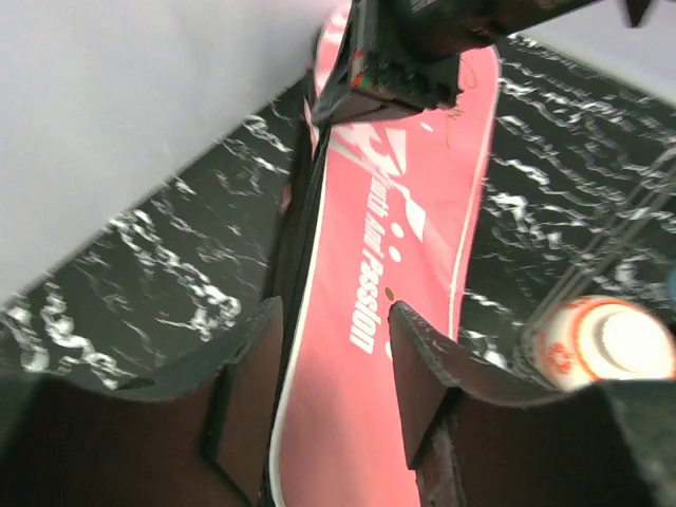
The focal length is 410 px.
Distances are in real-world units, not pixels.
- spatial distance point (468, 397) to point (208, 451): 5 centimetres
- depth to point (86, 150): 44 centimetres
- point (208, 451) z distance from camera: 7 centimetres
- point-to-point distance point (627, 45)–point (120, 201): 72 centimetres
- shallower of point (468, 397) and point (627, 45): point (468, 397)
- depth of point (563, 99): 55 centimetres
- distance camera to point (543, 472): 5 centimetres
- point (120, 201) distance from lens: 52 centimetres
